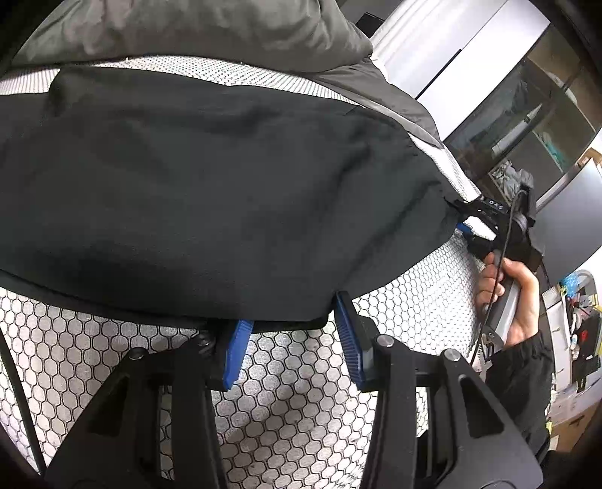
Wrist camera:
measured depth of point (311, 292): 13.8 centimetres.
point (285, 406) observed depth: 10.2 centimetres.
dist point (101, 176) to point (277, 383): 15.7 centimetres.
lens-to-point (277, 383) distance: 10.8 centimetres.
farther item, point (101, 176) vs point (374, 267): Point (374, 267).
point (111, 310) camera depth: 8.6 centimetres.
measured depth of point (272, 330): 12.3 centimetres.
